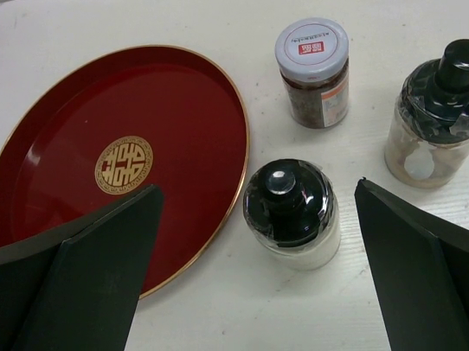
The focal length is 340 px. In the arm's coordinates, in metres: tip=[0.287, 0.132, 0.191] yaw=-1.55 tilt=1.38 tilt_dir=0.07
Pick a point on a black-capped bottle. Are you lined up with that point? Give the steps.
Black-capped bottle: pixel (289, 211)
Where the gripper would land, going straight down: (282, 226)
Offset right in the image ≈ 0.005 m
Offset up in the image ≈ 0.006 m
Image right, in the arm's axes = (cos(yaw), sin(yaw)) = (cos(-1.55), sin(-1.55)) = (0.021, -1.000)
Image up, in the arm's axes = (-sin(yaw), cos(yaw)) = (1.000, 0.021)
Move = offset right · image right + offset up · image up = 0.005 · (0.021, -1.000) + 0.006 · (1.000, 0.021) = (0.006, -0.005) m
Goal = tip + move = (0.287, 0.132) + (0.006, -0.005) = (0.293, 0.127) m
Distance to move = √(0.006² + (-0.005)²) = 0.008 m
Lined up (within 0.02 m)? 0.008 < 0.02, so yes
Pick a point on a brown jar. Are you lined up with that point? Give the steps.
Brown jar: pixel (312, 75)
Where the gripper would land, going straight down: (282, 226)
Offset right in the image ≈ 0.024 m
Offset up in the image ≈ 0.127 m
Image right, in the arm's axes = (cos(yaw), sin(yaw)) = (cos(-1.55), sin(-1.55)) = (0.021, -1.000)
Image up, in the arm's axes = (-sin(yaw), cos(yaw)) = (1.000, 0.021)
Move = offset right · image right + offset up · image up = 0.024 · (0.021, -1.000) + 0.127 · (1.000, 0.021) = (0.128, -0.021) m
Goal = tip + move = (0.287, 0.132) + (0.128, -0.021) = (0.415, 0.111) m
Distance to move = √(0.128² + (-0.021)²) = 0.130 m
Lined up (within 0.02 m)? 0.130 ≥ 0.02, so no
